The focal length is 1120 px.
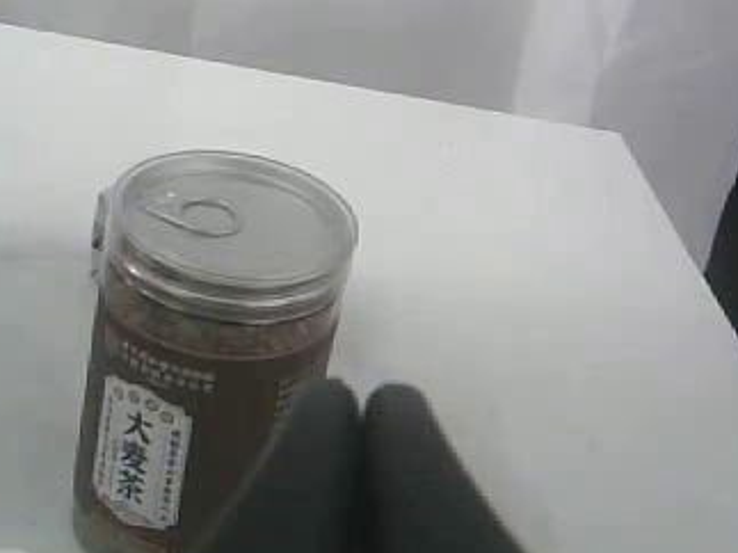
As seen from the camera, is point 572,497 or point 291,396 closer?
point 291,396

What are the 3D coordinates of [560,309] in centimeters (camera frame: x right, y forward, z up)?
(9.6, 56.9, -1.6)

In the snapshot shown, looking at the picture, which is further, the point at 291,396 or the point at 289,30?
the point at 289,30

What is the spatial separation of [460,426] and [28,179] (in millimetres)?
256

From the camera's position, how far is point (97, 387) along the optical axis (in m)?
0.34

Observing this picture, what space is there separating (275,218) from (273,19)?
487 millimetres

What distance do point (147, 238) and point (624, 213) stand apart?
424mm

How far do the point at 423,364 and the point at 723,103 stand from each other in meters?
0.45

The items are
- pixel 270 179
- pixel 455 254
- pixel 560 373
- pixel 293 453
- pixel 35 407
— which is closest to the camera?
pixel 293 453

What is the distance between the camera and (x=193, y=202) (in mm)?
341

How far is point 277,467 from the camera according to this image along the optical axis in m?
0.10

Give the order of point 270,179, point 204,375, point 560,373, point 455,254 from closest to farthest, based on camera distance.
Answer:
1. point 204,375
2. point 270,179
3. point 560,373
4. point 455,254

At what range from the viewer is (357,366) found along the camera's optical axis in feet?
1.62

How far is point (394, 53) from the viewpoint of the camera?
32.16 inches

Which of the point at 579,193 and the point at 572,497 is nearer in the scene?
the point at 572,497

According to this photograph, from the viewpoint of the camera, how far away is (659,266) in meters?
0.63

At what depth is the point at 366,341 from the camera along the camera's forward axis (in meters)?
0.51

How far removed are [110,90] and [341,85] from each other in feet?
0.53

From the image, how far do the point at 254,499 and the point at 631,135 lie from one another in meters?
0.80

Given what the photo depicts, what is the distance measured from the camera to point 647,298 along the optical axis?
0.60 metres

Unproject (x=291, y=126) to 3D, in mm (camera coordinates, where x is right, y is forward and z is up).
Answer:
(-48, 687, 92)

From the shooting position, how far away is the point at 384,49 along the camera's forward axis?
81.5 centimetres

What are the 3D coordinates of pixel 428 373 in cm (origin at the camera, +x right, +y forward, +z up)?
(2.6, 49.8, -4.2)
